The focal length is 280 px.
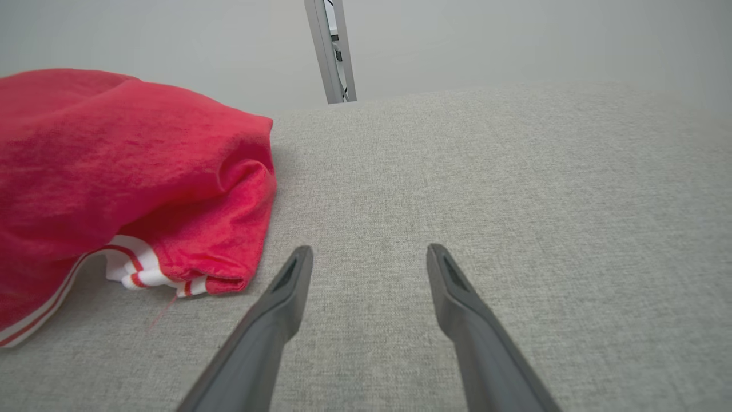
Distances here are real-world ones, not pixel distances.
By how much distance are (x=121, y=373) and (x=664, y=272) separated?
0.256m

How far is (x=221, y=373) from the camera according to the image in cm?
6.0

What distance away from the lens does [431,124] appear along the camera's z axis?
0.256m

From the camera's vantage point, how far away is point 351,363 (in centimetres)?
11.5

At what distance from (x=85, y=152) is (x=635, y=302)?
250mm

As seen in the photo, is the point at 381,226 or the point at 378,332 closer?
the point at 378,332

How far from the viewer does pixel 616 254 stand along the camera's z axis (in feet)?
0.447

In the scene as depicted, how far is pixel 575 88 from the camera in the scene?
300mm

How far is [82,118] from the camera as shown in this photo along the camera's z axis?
0.118m

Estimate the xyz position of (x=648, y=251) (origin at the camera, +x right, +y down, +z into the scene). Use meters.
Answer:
(0.143, 0.024, 0.135)

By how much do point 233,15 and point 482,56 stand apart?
0.473 metres

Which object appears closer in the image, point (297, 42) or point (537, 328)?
point (537, 328)

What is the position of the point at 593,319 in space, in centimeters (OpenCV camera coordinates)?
(9.8, 4.9, 11.6)

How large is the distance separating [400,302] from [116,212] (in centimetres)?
13.9

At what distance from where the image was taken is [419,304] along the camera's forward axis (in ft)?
0.424

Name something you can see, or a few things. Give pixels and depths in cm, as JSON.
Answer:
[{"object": "grey post", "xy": [327, 52], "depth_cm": 54.6}]

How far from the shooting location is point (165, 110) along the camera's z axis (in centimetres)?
14.5
